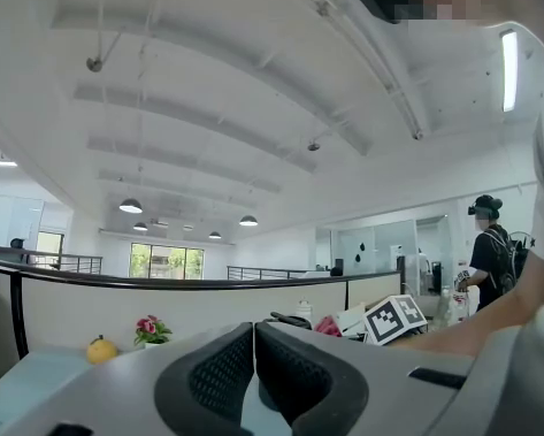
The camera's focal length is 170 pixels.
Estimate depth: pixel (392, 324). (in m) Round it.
0.22m

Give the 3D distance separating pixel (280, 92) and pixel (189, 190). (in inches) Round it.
152in

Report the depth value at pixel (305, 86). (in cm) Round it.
234cm

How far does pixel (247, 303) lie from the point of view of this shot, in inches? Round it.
28in

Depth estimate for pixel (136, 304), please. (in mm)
433mm

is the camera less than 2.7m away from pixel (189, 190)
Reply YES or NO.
NO

